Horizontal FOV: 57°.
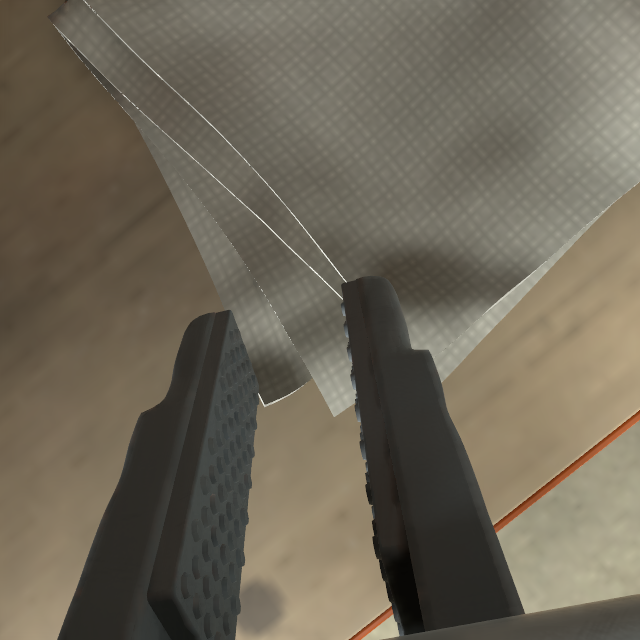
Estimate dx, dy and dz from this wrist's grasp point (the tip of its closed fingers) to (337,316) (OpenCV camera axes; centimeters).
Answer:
(1.0, 0.2, 1.3)

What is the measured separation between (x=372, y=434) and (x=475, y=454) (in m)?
0.082

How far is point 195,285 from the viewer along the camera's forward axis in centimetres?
16.8

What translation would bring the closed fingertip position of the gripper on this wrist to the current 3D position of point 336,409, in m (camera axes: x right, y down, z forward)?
(0.010, 0.027, 0.013)

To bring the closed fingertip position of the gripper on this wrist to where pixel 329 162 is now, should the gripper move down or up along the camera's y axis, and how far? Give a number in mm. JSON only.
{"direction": "up", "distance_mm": 40}

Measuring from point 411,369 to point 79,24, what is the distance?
0.143 metres

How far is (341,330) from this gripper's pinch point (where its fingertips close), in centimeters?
1.7

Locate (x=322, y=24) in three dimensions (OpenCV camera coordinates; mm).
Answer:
(1, -84, 167)

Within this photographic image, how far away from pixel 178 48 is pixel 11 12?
0.059m

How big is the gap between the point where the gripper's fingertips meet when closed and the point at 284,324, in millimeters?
14

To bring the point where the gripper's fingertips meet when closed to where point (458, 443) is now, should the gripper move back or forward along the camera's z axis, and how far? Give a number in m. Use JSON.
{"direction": "back", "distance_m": 0.069}

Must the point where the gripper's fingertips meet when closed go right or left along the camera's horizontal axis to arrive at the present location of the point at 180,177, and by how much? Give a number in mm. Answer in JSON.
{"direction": "left", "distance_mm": 35}

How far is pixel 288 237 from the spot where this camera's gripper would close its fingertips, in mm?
24

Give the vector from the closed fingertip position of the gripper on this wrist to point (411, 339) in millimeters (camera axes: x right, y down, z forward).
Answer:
(28, 8, 3)

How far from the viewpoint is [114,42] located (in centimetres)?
17.0

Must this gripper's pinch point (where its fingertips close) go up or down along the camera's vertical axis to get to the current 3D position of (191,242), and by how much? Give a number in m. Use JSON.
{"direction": "up", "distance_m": 0.019}

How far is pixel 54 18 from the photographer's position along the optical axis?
6.49 inches

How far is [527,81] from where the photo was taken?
15.8 cm

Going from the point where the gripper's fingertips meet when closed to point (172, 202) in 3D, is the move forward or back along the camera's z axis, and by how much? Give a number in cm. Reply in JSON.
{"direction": "forward", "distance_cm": 2.5}

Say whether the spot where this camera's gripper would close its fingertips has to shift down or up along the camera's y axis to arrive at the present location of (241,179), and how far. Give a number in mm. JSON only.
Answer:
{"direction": "up", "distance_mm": 36}
